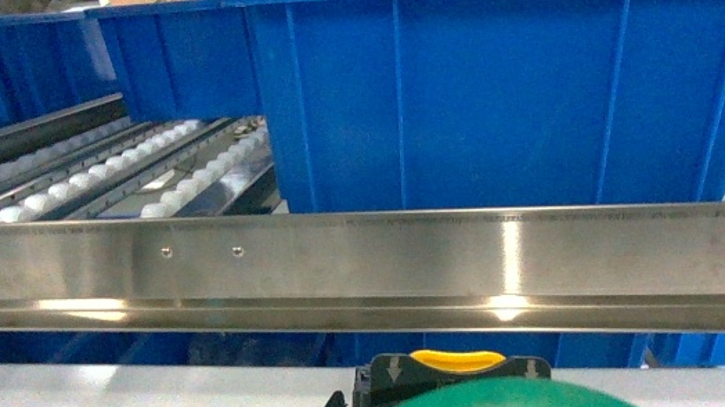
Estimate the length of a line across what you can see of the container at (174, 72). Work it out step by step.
True size ≈ 16.7 cm
Opposite edges: (168, 3), (178, 117)
Size in pixels = sqrt((178 - 168)^2 + (117 - 3)^2) = 114 px
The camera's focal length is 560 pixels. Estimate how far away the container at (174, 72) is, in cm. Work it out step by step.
Depth = focal length * true size / size in pixels = 560 * 16.7 / 114 = 82.0 cm
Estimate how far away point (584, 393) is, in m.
0.077
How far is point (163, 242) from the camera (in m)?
0.412
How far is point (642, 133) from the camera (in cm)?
36.2
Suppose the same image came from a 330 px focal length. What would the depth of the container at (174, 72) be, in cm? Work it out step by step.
Depth = focal length * true size / size in pixels = 330 * 16.7 / 114 = 48.3 cm
